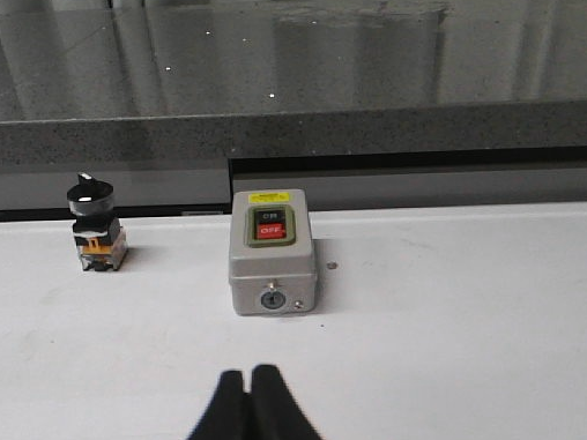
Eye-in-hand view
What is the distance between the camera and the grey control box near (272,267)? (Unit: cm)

37.1 centimeters.

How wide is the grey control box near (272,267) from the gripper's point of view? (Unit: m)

0.057 meters.

